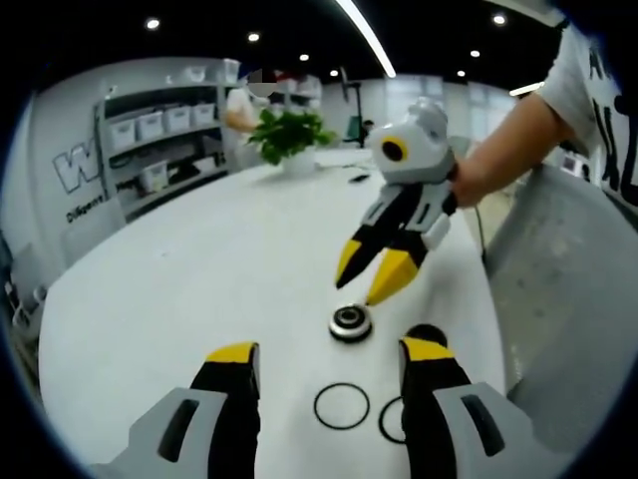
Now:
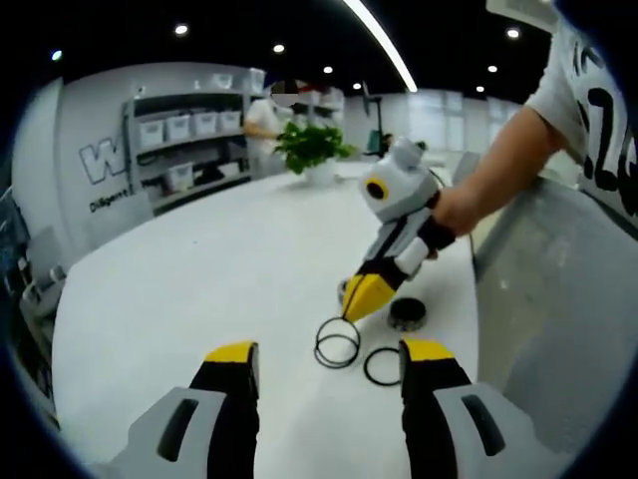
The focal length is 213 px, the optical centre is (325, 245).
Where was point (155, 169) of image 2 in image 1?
[128, 170]
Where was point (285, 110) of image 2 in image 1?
[261, 99]
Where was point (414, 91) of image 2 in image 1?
[392, 76]
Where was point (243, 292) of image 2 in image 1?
[216, 321]
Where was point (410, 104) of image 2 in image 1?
[388, 89]
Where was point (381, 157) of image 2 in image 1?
[361, 143]
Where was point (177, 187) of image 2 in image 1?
[153, 187]
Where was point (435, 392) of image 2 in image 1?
on the gripper
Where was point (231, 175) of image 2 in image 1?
[207, 170]
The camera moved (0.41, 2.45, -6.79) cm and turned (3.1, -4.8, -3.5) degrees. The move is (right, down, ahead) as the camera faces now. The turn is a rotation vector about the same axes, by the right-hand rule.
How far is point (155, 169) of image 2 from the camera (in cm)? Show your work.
In image 1: (128, 170)
Lens distortion: too large to triangulate
Estimated depth ~ 175.2 cm
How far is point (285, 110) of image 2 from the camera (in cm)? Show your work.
In image 1: (261, 99)
Lens distortion: too large to triangulate
Estimated depth ~ 143.8 cm
